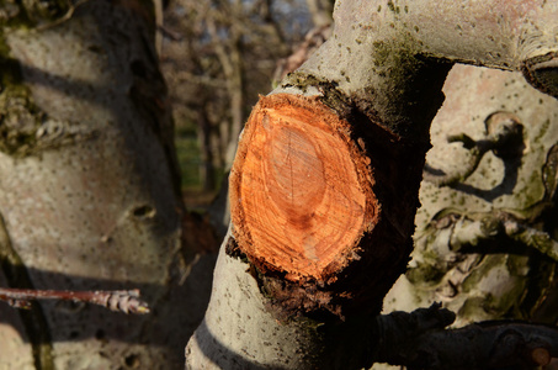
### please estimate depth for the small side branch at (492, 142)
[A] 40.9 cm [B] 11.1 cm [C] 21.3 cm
[A] 40.9 cm

